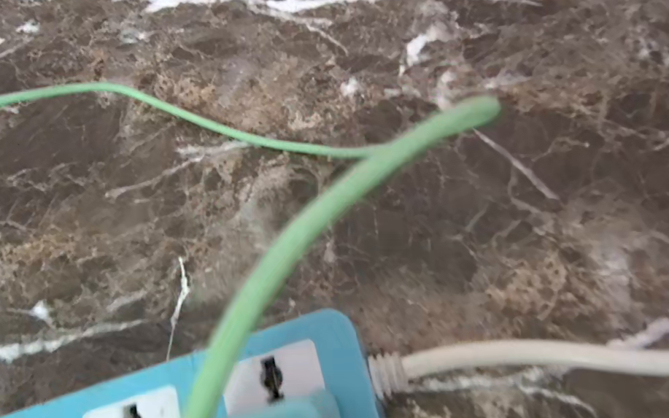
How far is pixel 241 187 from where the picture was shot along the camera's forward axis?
0.721ft

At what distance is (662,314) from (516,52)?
0.12 metres

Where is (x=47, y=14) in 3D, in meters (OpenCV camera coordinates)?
(-0.156, -0.100, 0.259)

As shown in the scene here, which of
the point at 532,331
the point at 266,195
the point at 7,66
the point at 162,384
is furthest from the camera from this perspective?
the point at 7,66

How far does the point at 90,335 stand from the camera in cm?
20.9

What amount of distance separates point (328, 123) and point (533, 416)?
136mm

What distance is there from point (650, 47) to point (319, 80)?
0.15 meters

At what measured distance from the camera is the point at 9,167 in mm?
236

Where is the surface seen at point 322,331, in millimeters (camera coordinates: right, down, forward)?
(-4, 38, 168)

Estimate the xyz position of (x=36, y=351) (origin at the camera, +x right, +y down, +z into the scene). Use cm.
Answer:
(-12.7, 5.6, 21.0)

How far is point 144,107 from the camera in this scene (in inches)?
9.33

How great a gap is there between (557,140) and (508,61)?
0.04 meters

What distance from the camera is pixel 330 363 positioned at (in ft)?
0.54

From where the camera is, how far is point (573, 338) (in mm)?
189

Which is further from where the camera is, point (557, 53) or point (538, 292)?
point (557, 53)

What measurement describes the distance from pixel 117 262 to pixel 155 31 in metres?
0.11

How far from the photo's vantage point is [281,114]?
8.96 inches

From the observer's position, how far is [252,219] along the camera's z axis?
0.21 metres

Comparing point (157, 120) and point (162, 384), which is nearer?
point (162, 384)

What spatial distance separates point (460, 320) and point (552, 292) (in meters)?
0.04

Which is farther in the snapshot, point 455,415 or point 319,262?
point 319,262

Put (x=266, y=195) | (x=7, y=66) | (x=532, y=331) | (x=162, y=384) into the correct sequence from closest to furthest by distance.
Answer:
1. (x=162, y=384)
2. (x=532, y=331)
3. (x=266, y=195)
4. (x=7, y=66)

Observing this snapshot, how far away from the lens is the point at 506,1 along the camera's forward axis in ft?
0.76
